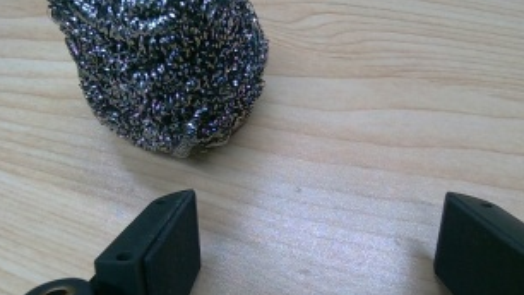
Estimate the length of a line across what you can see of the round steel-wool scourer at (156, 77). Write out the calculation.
Physical size ≈ 5.2 cm
Edge pixels: (79, 77), (261, 77)
Apparent size = 261 - 79 = 182 px
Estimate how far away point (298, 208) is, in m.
0.115
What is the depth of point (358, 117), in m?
0.132
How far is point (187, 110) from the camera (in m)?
0.101
